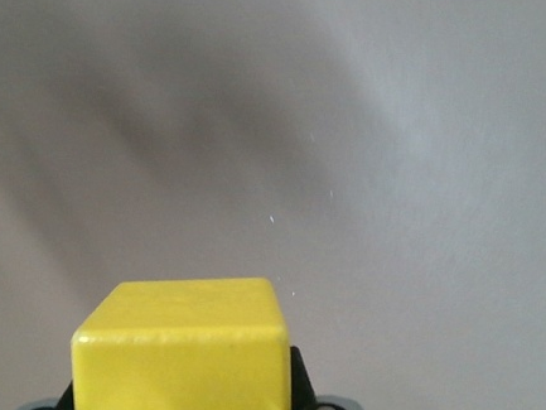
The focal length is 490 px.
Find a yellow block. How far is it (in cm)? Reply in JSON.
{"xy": [183, 395], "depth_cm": 11.0}
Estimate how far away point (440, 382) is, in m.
0.356
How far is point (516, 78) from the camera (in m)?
0.311
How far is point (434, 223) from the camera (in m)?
0.338
